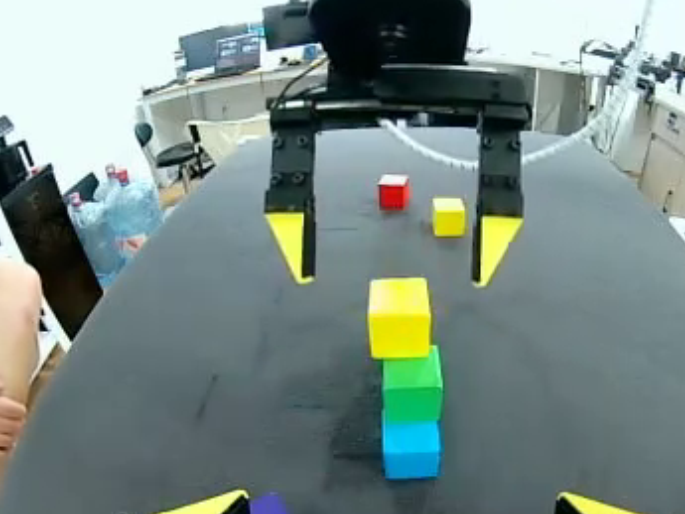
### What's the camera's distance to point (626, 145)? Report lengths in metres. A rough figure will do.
2.05 metres

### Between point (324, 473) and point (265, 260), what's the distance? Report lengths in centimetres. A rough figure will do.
25 centimetres

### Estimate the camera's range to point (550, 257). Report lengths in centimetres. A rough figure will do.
38 centimetres

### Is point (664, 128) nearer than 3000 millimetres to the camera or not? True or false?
true

